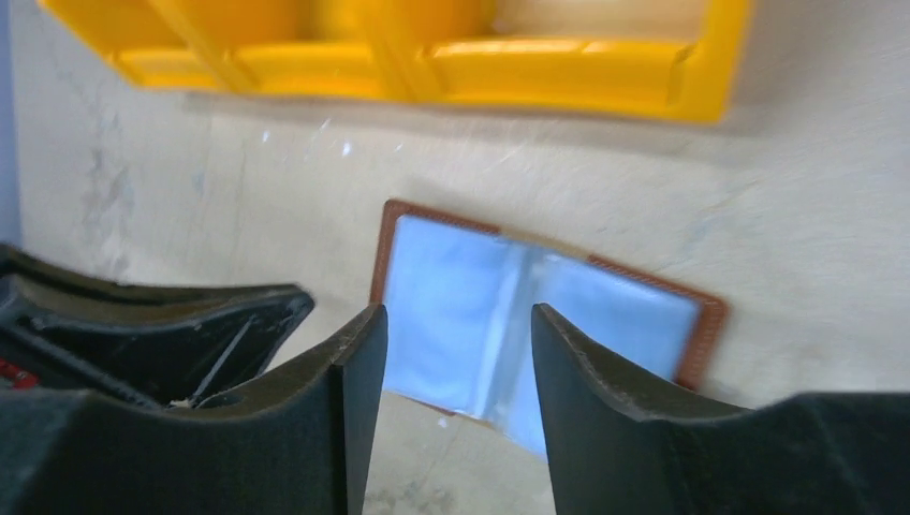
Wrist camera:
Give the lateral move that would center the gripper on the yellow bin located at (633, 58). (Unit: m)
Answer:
Something like 0.055 m to the right.
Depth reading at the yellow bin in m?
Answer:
Looks like 0.145 m.
